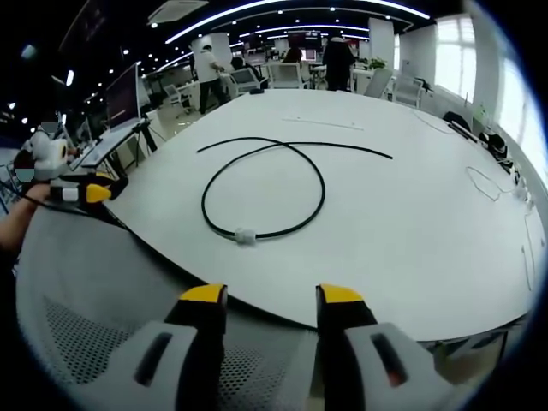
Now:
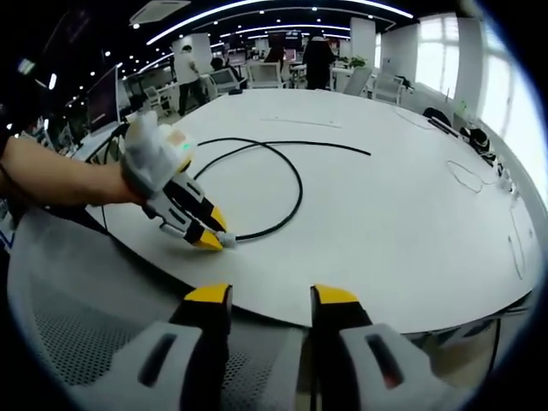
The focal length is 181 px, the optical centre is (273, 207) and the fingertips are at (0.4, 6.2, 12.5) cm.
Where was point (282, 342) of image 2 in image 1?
[296, 344]
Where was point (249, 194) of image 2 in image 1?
[270, 194]
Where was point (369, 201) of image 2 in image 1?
[389, 205]
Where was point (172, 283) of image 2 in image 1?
[189, 280]
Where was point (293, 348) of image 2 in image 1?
[307, 350]
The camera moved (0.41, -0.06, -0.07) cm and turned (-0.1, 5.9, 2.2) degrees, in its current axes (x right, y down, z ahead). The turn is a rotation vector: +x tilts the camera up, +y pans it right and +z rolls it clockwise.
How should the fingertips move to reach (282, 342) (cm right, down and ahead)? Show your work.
In image 1: (296, 344)
Lens distortion: too large to triangulate
Depth: about 15.8 cm
Right of the camera: about 0.9 cm
Down from the camera: about 15.0 cm
From the fingertips = (right, down, depth) - fingertips = (0.9, 15.0, 15.8) - (0.4, 6.2, 12.5) = (0.5, 8.8, 3.3) cm
Is that point where the fingertips would close? no
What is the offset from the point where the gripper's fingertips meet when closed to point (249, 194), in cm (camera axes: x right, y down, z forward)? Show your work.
In image 1: (270, 194)
Lens distortion: small
Corrected for the turn = (270, 194) rotated by (0.1, -5.9, -2.2) degrees = (251, 194)
Disparity in x = 251 - 249 = 2 px, too small to triangulate
Depth: about 34.0 cm
Right of the camera = (x - centre x) * depth / focal length = (249 - 273) * 34.0 / 181 = -4.5 cm
Down from the camera = (y - centre y) * depth / focal length = (194 - 207) * 34.0 / 181 = -2.4 cm
From the fingertips = (right, down, depth) - fingertips = (-4.5, -2.4, 34.0) - (0.4, 6.2, 12.5) = (-4.9, -8.6, 21.5) cm
Is that point where the fingertips would close? no
